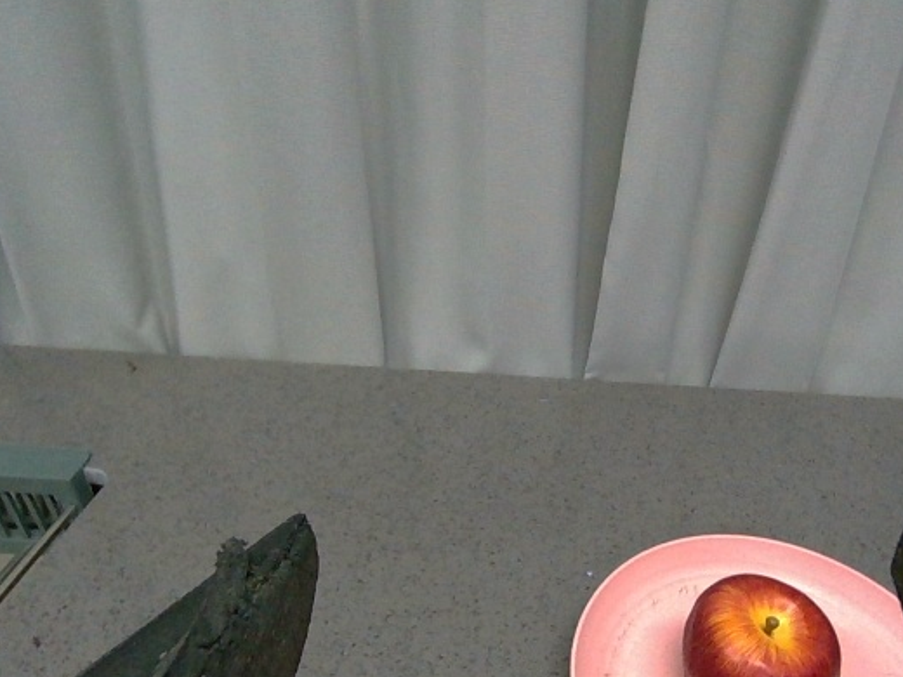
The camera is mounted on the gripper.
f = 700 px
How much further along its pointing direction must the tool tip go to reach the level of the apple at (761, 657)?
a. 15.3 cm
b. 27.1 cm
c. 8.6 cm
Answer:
a.
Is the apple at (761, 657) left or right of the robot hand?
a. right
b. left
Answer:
a.
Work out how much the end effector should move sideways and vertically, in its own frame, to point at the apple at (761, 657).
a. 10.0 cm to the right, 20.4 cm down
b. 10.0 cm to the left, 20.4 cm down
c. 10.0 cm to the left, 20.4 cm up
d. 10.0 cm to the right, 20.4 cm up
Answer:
a.
